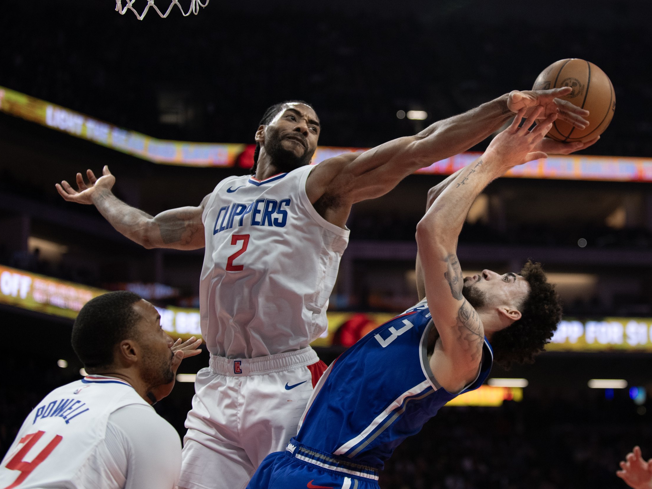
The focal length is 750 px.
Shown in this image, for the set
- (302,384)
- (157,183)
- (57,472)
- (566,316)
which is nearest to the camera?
(57,472)

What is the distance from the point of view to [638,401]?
24.0 meters

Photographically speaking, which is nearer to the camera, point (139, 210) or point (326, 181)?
point (326, 181)

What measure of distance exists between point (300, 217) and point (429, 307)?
950mm

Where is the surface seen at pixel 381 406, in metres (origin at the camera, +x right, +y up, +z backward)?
(0.21, -0.62, -2.85)

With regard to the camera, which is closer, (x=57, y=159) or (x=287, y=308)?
(x=287, y=308)

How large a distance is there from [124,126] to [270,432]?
810 inches

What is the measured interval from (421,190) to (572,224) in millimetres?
6411

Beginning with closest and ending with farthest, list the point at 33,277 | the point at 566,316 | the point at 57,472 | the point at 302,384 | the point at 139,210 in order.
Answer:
the point at 57,472 → the point at 302,384 → the point at 139,210 → the point at 33,277 → the point at 566,316

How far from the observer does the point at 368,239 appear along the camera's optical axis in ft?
76.9

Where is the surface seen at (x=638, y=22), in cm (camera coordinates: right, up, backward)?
(1301, 924, -3086)

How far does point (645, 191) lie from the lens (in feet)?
82.9

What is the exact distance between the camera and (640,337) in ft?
68.2

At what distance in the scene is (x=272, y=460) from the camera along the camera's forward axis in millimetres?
3003

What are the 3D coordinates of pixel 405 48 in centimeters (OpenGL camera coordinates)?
(303, 749, -2851)

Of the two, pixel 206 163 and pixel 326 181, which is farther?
pixel 206 163

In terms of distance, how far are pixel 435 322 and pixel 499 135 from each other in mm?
936

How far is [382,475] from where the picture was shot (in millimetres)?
16783

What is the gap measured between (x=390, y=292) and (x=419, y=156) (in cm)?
2164

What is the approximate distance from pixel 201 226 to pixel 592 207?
82.8 ft

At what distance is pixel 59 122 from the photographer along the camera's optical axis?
20.7 m

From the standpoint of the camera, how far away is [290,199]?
3580 mm

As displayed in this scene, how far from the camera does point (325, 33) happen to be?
28.3m
